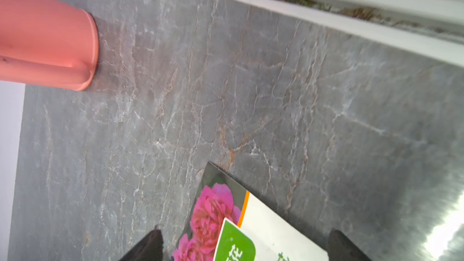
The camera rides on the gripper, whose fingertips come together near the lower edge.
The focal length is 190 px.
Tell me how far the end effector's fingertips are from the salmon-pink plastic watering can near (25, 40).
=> Roughly 25.4 centimeters.
